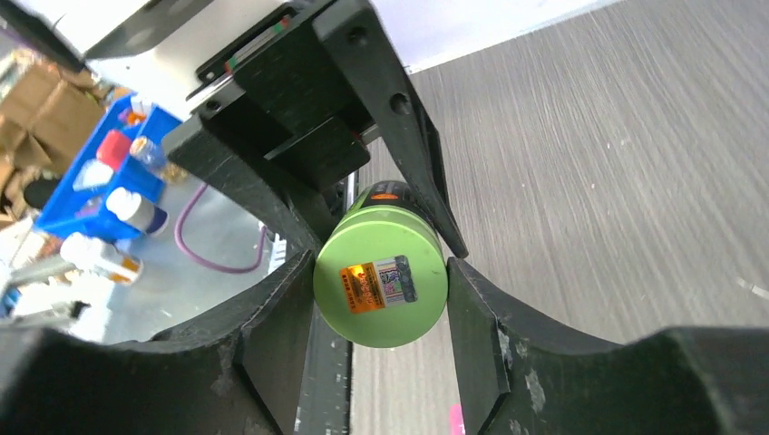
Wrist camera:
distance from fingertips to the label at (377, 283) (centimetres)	1.0
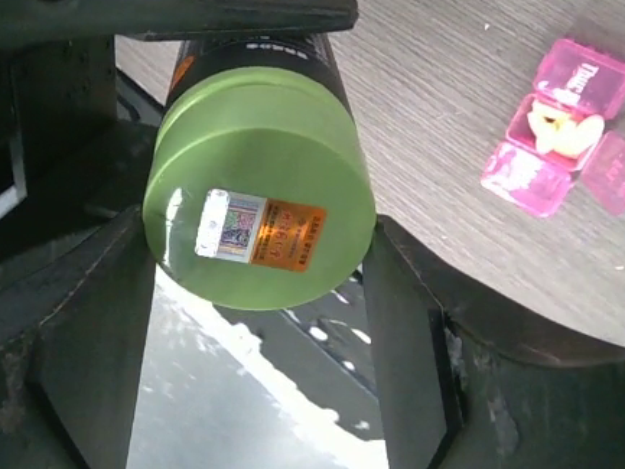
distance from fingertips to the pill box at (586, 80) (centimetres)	21.4
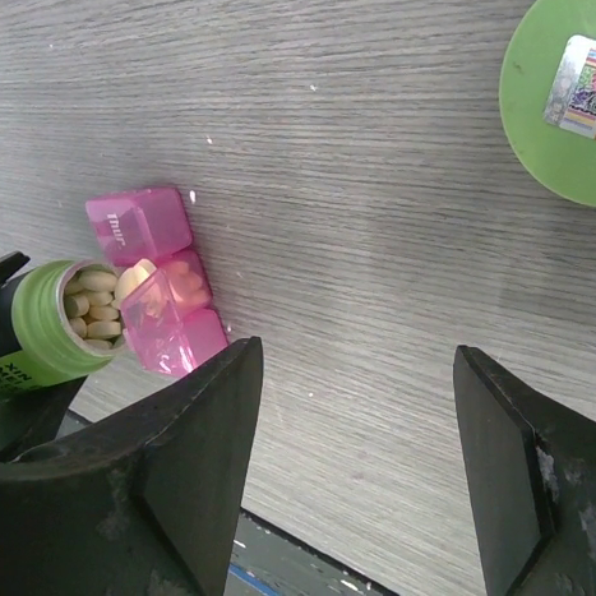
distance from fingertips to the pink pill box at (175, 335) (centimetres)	11.8
